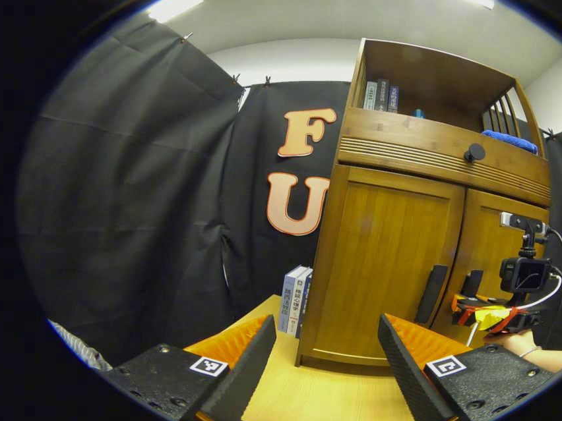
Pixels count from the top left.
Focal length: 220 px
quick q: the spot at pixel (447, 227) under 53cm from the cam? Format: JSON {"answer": true}
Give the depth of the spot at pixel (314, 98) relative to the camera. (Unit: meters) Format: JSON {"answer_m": 0.977}
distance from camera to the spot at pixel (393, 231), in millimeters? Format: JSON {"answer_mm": 338}
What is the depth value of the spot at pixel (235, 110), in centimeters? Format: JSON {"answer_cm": 110.6}
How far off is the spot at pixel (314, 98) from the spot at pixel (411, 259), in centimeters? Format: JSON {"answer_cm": 103.0}
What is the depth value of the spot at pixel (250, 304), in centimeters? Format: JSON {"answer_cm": 110.9}
